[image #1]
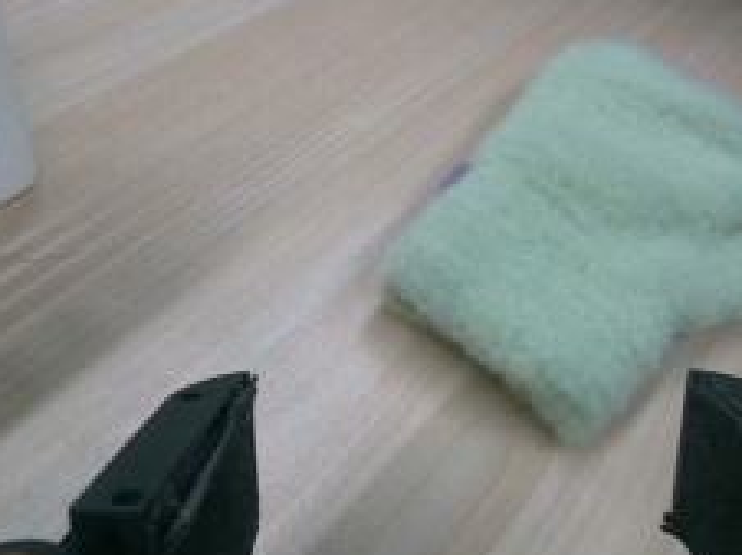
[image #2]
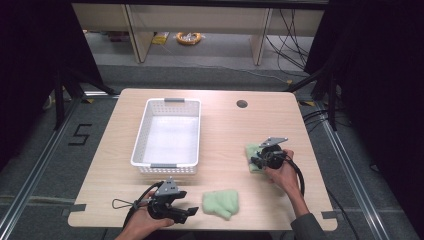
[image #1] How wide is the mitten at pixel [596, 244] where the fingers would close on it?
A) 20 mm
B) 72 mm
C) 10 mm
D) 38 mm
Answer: B)
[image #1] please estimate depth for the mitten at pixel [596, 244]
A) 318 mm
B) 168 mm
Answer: B)
